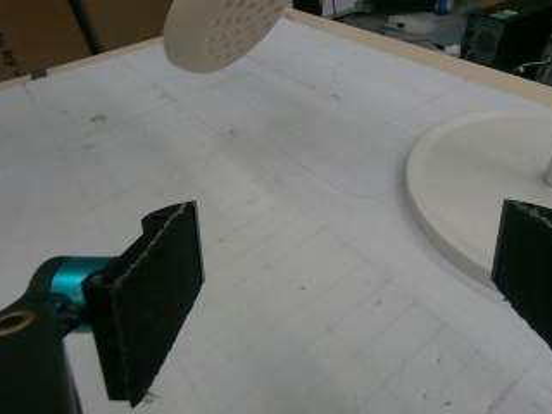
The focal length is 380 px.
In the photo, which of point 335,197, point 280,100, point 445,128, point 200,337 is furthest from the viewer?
point 280,100

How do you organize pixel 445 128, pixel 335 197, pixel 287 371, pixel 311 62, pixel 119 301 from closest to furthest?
pixel 119 301, pixel 287 371, pixel 335 197, pixel 445 128, pixel 311 62

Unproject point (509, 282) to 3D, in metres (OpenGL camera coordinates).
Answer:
(0.061, -0.020, -0.092)

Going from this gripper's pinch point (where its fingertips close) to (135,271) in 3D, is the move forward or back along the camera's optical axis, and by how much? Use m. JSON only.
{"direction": "back", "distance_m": 0.038}

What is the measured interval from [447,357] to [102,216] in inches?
10.01

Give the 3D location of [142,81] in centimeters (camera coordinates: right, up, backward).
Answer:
(-16.4, 15.5, -47.9)

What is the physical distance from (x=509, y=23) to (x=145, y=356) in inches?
67.43

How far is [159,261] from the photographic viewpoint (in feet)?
0.27

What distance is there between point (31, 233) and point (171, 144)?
0.13 metres

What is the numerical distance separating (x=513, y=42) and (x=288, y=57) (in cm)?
137.3

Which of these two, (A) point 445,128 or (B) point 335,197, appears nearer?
(B) point 335,197

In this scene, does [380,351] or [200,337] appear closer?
[380,351]

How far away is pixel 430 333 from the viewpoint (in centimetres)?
19.0

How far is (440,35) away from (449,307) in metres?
2.42

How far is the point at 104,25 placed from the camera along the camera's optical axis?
145.8cm

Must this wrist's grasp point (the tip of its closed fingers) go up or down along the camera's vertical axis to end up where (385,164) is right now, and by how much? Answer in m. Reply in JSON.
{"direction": "up", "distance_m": 0.041}

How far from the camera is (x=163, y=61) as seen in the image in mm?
525

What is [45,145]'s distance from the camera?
386 millimetres

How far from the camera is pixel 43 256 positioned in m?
0.27

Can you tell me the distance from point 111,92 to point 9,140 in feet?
0.39

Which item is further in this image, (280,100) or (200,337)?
(280,100)

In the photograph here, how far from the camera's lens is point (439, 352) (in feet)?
0.60

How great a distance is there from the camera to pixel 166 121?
0.40m

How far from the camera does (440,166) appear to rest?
0.27 metres

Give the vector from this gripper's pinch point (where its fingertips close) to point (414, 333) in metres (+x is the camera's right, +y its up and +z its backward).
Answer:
(0.054, -0.060, -0.080)

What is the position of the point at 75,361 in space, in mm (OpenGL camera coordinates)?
(-106, -82, -208)

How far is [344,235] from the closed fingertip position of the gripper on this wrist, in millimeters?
140
